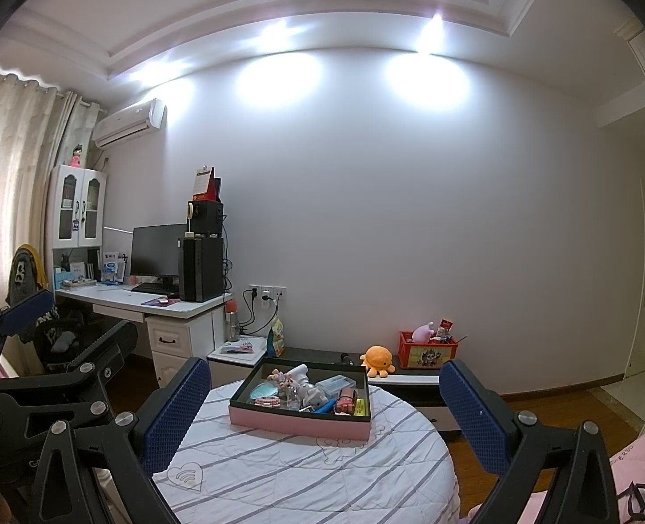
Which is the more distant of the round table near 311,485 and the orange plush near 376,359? The orange plush.
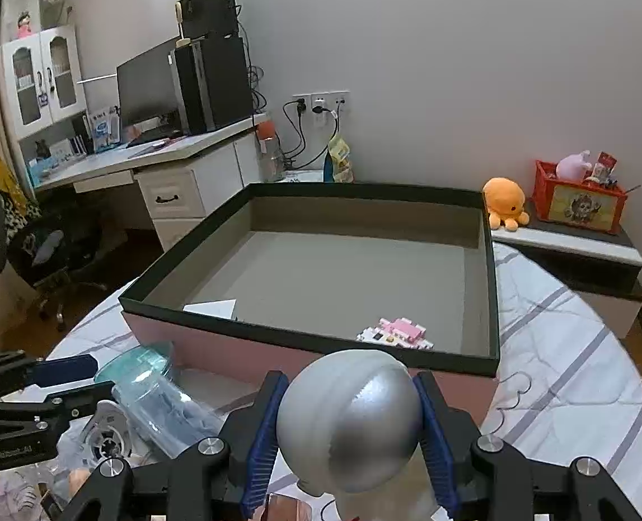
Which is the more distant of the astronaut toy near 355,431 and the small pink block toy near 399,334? The small pink block toy.
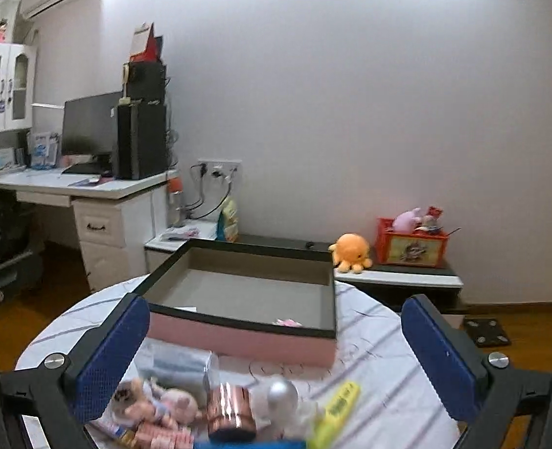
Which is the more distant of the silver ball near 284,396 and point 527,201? Point 527,201.
